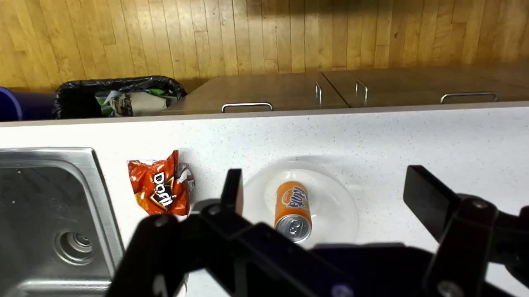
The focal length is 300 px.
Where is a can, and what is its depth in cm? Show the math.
Pixel: (292, 223)
Edge pixels: (275, 212), (309, 212)
Apparent span = 309 − 275 = 34 px
Physical span ≈ 5.2 cm
Distance = focal length × physical span / apparent span = 300 × 5.2 / 34 = 45.9 cm
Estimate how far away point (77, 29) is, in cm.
131.0
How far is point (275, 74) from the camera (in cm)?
130.7
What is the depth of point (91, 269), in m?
0.80
